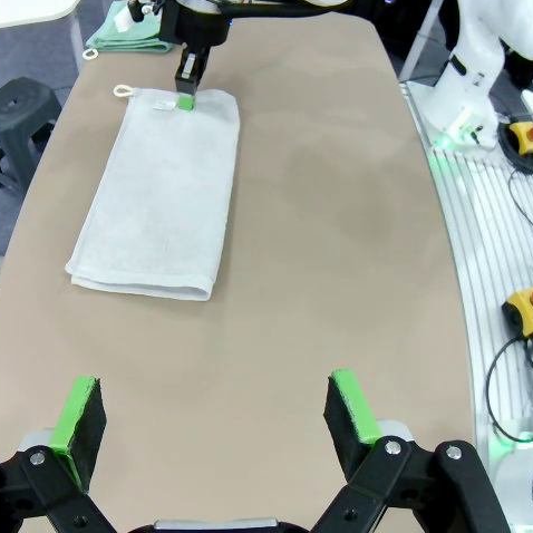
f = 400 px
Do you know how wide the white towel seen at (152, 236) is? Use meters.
0.175 meters
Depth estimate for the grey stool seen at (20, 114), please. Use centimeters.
123.4 centimeters
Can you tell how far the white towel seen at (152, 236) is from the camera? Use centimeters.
48.9 centimeters
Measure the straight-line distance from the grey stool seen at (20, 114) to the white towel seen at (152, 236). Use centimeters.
108.5 centimeters
